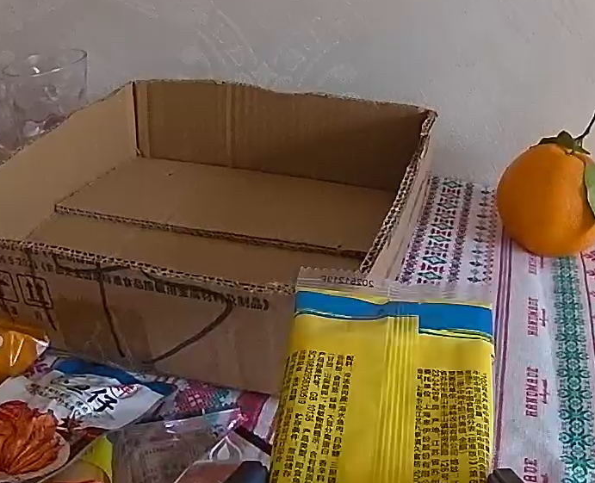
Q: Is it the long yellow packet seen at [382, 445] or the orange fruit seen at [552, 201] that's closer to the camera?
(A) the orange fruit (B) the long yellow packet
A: (B) the long yellow packet
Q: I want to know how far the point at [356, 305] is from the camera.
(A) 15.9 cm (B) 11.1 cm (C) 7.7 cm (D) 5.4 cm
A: (A) 15.9 cm
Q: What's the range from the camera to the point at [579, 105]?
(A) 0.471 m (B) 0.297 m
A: (A) 0.471 m
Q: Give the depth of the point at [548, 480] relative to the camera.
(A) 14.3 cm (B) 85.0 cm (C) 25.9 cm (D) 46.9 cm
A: (C) 25.9 cm
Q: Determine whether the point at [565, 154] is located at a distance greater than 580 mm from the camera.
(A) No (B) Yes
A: (A) No
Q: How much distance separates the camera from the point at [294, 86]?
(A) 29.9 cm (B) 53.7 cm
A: (B) 53.7 cm
